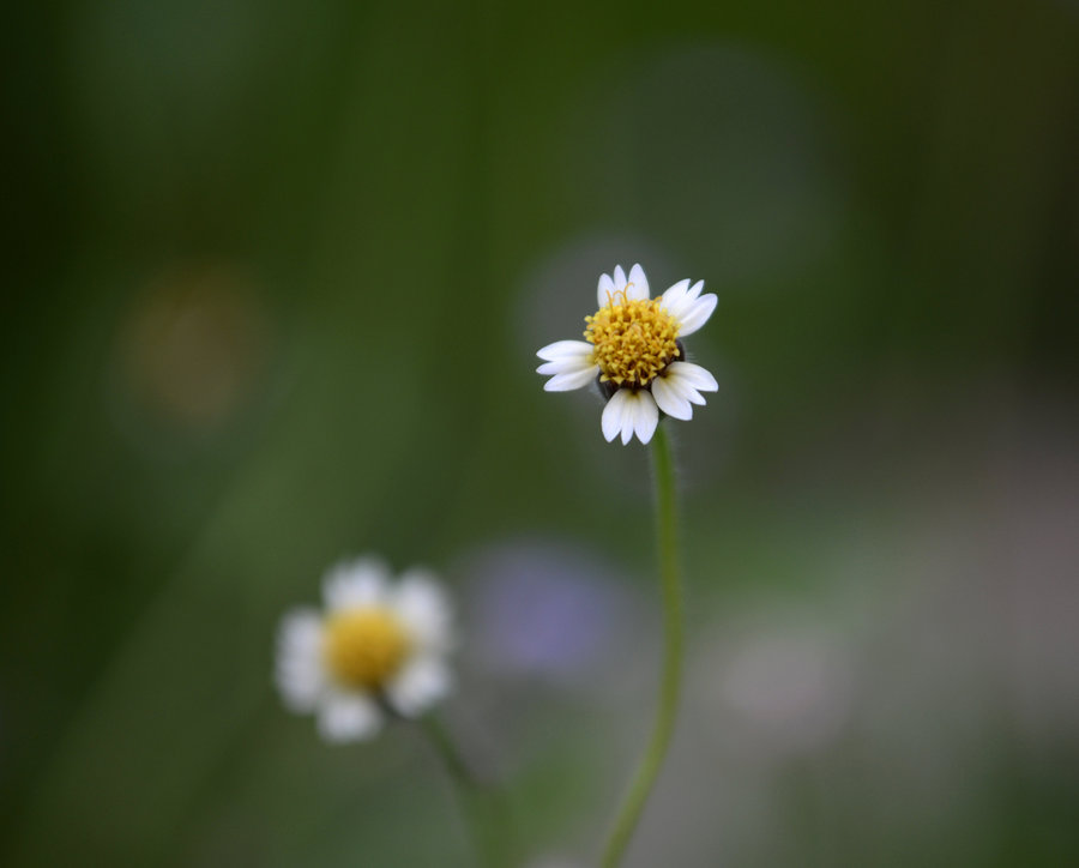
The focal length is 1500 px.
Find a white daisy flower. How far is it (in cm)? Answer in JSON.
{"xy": [366, 649], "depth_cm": 10.4}
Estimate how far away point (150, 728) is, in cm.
14.3
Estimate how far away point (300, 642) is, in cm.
10.9
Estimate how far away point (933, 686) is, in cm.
14.1
